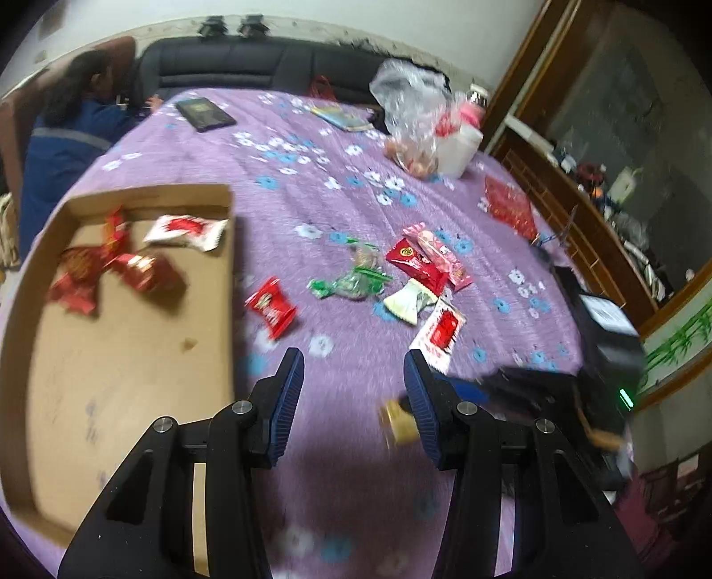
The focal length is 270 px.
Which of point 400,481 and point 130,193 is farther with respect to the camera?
point 130,193

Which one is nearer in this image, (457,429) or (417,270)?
(457,429)

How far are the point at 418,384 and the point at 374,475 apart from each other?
116mm

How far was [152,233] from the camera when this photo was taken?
0.198 meters

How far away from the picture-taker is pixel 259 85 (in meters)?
1.002

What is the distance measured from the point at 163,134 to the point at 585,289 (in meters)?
0.810

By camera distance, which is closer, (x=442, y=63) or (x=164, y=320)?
(x=164, y=320)

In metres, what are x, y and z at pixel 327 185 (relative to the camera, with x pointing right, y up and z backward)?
(-0.032, 0.134, -0.328)

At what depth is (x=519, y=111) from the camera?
106.1cm

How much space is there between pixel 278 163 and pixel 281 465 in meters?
0.340

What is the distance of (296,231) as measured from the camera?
0.267 meters

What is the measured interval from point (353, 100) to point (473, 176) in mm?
1012

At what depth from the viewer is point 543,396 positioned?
15.5 centimetres

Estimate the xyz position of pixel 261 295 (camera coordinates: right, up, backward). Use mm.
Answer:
(-69, -3, -201)

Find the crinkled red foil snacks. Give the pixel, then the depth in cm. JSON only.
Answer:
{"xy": [133, 271], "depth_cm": 15.6}

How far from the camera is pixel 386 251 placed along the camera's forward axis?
290mm

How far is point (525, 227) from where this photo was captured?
0.440 meters

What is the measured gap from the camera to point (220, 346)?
0.585 ft

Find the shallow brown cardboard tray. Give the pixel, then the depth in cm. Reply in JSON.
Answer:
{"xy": [133, 355], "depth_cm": 14.7}
